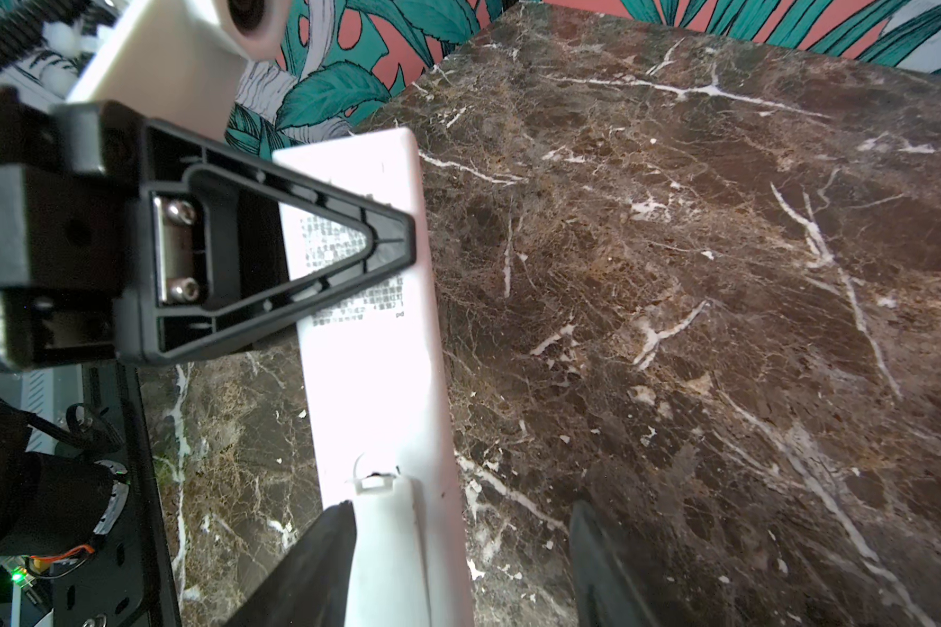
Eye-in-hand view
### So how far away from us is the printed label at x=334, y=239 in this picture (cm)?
approximately 11.1 centimetres

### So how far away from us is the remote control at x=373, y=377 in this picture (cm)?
approximately 11.2 centimetres

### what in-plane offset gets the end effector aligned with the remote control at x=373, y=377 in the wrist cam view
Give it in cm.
2.5 centimetres left, 2.2 centimetres up

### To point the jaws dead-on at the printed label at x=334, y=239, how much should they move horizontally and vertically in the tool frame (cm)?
3.7 centimetres left, 5.8 centimetres up

